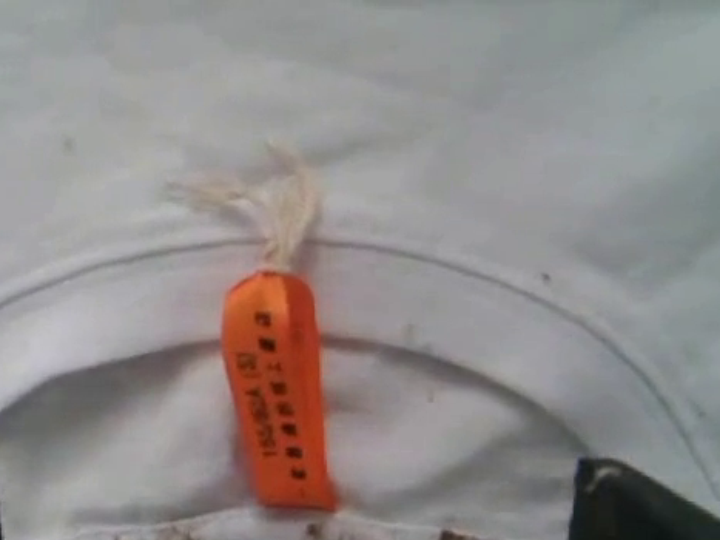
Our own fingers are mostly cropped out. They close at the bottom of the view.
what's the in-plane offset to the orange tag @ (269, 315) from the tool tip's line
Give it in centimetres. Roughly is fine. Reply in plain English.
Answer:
Needs 0 cm to the left and 3 cm up to point at the orange tag.
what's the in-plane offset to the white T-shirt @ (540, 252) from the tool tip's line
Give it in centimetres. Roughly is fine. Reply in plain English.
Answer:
Needs 5 cm to the right and 3 cm up to point at the white T-shirt.
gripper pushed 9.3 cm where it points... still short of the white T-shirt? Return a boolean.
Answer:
false
